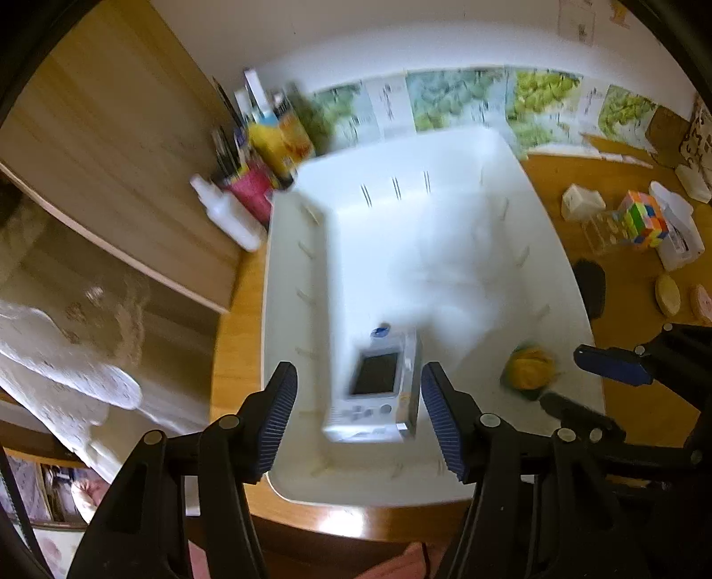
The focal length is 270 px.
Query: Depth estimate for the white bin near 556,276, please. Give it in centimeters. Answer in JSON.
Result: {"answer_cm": 17.0}
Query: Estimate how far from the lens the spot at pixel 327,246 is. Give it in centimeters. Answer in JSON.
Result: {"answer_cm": 31.8}
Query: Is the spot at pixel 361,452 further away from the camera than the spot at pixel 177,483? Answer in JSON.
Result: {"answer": true}
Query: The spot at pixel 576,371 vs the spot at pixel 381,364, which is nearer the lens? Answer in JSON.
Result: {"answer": "spot at pixel 576,371"}
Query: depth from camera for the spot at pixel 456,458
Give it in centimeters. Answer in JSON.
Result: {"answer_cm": 6.8}
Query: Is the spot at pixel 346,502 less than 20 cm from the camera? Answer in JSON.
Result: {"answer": true}
